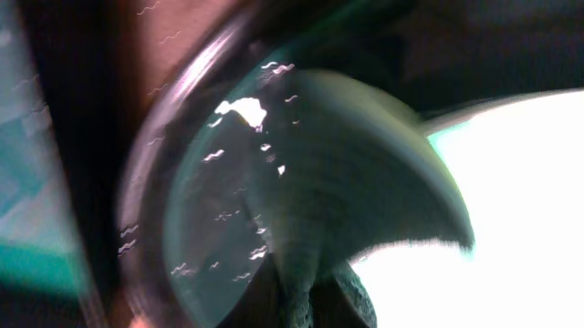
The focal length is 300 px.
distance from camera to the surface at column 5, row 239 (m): 0.180
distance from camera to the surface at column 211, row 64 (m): 0.108
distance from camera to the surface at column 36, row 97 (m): 0.120
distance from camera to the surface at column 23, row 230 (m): 0.173
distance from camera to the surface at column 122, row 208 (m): 0.147
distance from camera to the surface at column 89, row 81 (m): 0.114
